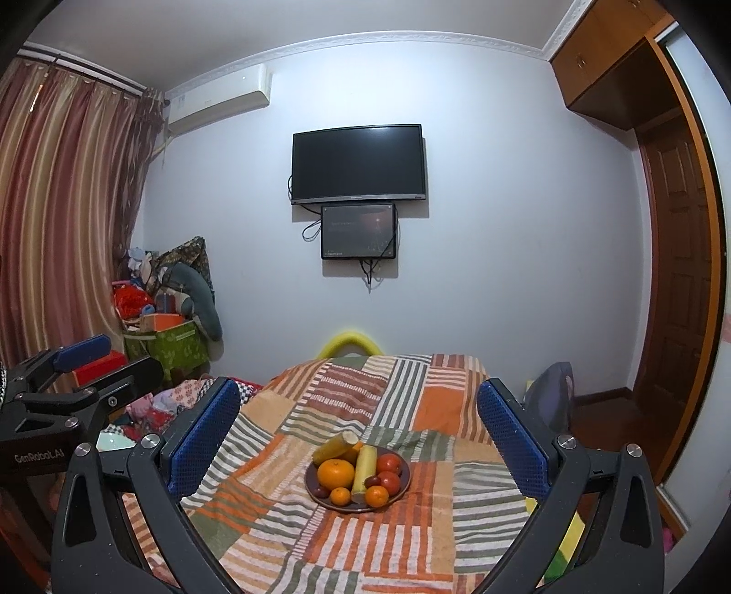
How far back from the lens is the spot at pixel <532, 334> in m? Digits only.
1.44
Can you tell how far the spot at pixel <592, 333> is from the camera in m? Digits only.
1.37
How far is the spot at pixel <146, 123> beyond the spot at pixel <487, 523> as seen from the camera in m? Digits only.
1.06
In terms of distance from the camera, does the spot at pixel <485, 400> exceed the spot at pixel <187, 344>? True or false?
False
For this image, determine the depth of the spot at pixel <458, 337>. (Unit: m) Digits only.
1.51
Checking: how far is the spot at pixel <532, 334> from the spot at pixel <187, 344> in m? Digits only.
2.08
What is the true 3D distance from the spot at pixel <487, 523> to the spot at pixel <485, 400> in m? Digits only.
0.39
